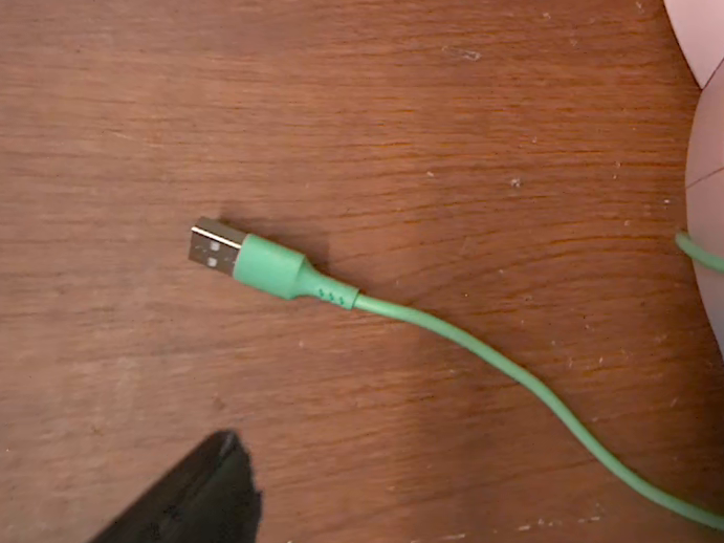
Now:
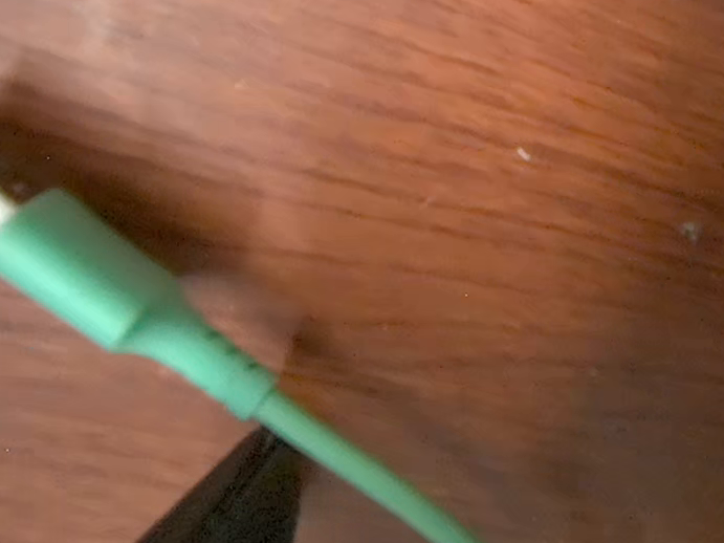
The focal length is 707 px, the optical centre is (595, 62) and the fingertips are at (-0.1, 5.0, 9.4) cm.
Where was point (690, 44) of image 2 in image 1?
[480, 103]
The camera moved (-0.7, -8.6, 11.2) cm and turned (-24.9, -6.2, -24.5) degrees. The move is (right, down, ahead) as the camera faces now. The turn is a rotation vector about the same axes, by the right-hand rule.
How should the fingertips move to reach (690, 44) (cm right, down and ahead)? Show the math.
In image 1: (480, 103)
Lens distortion: small
Without the rotation = (480, 103) rotated by (24.9, 6.2, 24.5) degrees = (612, -247)
Shift in y = -247 - 44 = -291 px
Pixels from centre = -247 - 62 = -309 px
Depth = (focal length × move down - pixels from centre × move ahead) / shift = (707 × (-8.6) - (-309) × 11.2) / (-291) = (-6080.2 - (-3460.8)) / (-291) = -2619.4 / (-291) = 9.0 cm
Right of the camera = (x - centre x) × depth / focal length = (690 - 595) × 9.0 / 707 = 1.2 cm
Down from the camera = (y - centre y) × depth / focal length = (44 - 62) × 9.0 / 707 = -0.2 cm
From the fingertips = (right, down, depth) - fingertips = (1.2, -0.2, 9.0) - (-0.1, 5.0, 9.4) = (1.3, -5.2, -0.4) cm
Between the fingers? no
